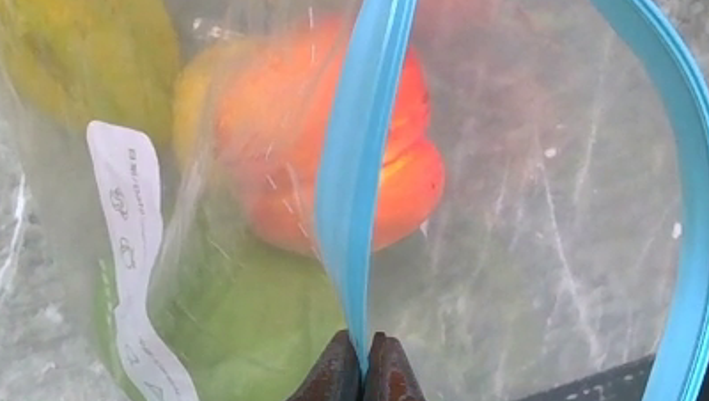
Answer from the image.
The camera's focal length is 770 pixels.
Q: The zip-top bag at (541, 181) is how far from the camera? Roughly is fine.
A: Looks like 0.42 meters.
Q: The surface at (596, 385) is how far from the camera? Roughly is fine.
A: Looks like 0.44 meters.
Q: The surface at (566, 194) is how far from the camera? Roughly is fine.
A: Looks like 0.43 meters.
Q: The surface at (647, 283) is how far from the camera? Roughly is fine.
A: Looks like 0.45 meters.
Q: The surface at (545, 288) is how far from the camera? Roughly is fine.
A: Looks like 0.42 meters.
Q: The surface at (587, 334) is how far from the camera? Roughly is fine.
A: Looks like 0.44 meters.
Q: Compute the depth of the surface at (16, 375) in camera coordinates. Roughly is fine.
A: 0.33 meters.
